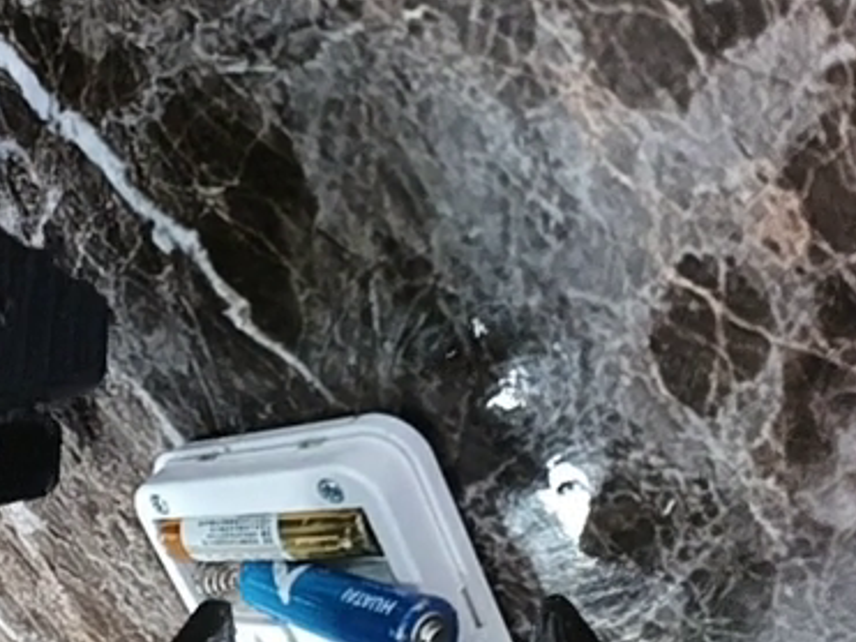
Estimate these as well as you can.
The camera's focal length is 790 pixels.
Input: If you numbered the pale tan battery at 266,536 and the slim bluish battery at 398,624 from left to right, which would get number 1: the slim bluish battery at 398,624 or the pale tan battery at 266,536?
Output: the pale tan battery
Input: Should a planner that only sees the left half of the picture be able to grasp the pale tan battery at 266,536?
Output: yes
